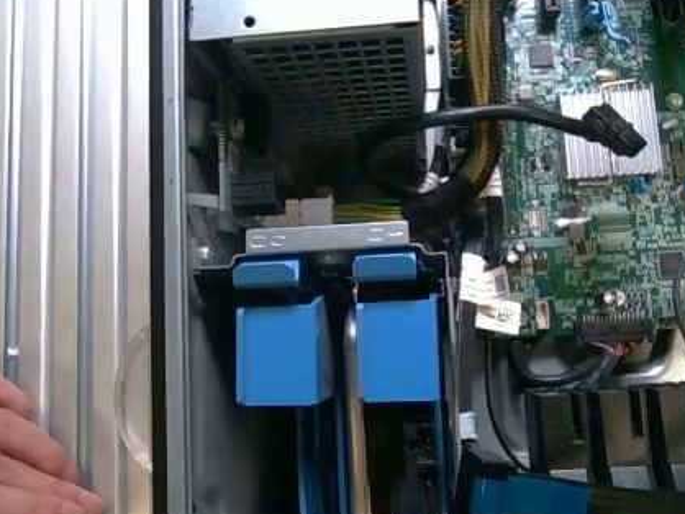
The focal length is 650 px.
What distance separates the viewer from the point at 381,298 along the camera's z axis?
0.570 ft

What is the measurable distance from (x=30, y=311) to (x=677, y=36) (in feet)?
1.171

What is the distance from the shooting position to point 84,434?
34.8 cm

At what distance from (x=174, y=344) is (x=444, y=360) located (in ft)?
0.229

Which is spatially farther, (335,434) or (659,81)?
(659,81)

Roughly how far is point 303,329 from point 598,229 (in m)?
0.185

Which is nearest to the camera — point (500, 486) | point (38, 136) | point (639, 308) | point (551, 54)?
point (500, 486)

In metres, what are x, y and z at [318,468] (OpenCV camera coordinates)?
(-0.007, 0.063, 0.191)

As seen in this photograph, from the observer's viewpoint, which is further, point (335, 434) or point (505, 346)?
point (505, 346)

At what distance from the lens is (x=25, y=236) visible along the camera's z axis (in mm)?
367

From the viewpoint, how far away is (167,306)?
0.165 metres

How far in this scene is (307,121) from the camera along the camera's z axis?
24.1 centimetres

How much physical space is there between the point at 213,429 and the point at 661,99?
257 millimetres

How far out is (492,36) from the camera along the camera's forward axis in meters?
0.236

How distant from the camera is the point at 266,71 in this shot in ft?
0.643

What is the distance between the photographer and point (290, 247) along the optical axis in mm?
176

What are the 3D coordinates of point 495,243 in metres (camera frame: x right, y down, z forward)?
(0.062, -0.006, 0.258)

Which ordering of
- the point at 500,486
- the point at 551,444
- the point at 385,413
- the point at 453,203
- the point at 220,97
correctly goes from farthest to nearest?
the point at 453,203
the point at 551,444
the point at 220,97
the point at 385,413
the point at 500,486

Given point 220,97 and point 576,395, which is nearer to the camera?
point 220,97

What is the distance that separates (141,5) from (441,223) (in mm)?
238

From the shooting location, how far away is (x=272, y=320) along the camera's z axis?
0.573 feet

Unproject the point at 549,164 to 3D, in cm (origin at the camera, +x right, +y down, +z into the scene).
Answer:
(10.1, -4.5, 30.6)

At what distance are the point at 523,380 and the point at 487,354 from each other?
0.030m
